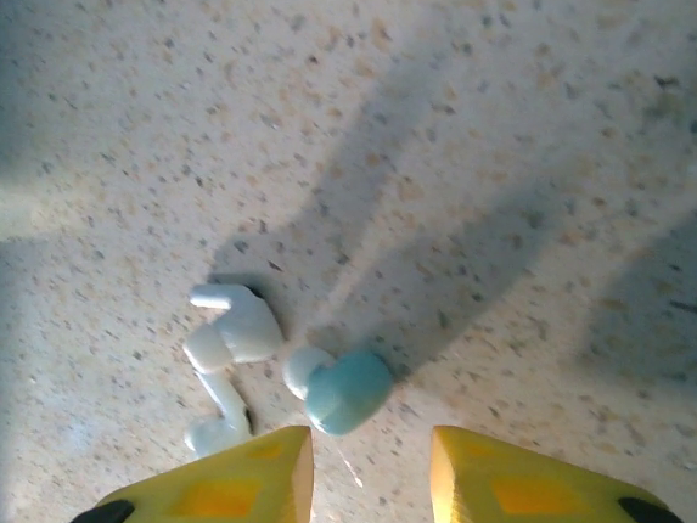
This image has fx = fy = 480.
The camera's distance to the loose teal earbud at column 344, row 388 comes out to 3.9in.
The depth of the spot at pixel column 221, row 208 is 4.9in.
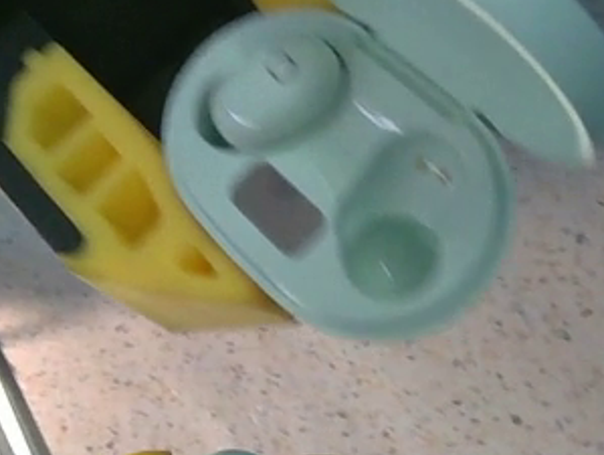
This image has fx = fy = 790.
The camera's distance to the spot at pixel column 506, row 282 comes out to 12.9in.
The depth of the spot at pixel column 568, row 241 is 12.6in.
